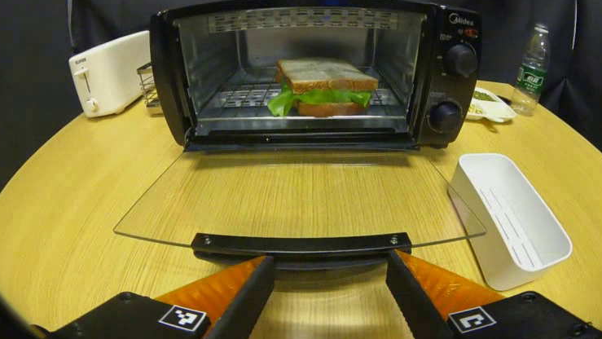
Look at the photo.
How far off is pixel [328, 213] from whoever took this picture? Use a full sentence.
Answer: Pixel [328, 213] lies at roughly 22.0 cm from the camera.
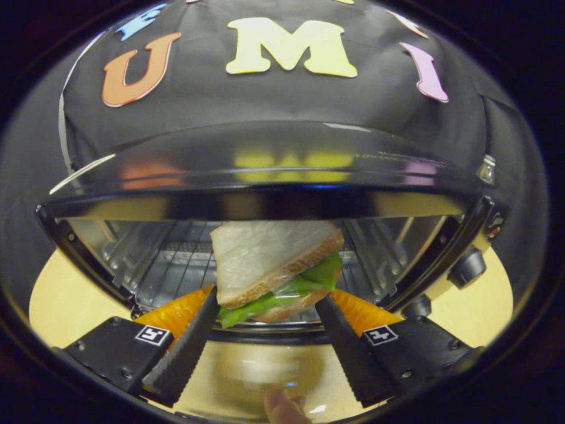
How far off is pixel [312, 113] from whoever took this picture? Use a full sentence.
Answer: Pixel [312, 113] lies at roughly 43.6 cm from the camera.
